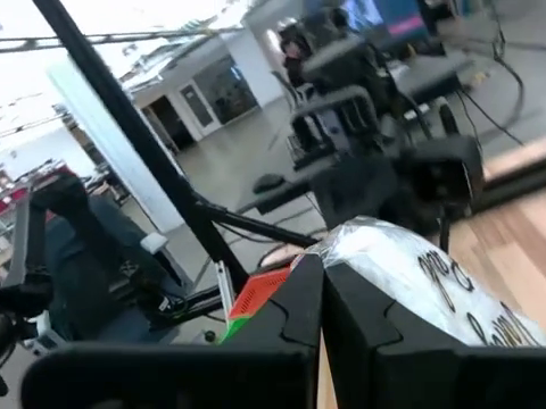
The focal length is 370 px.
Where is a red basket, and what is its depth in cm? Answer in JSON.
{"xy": [264, 283], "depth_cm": 71.6}
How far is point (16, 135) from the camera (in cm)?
471.8
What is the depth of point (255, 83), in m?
5.545
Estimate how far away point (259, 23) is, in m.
5.296
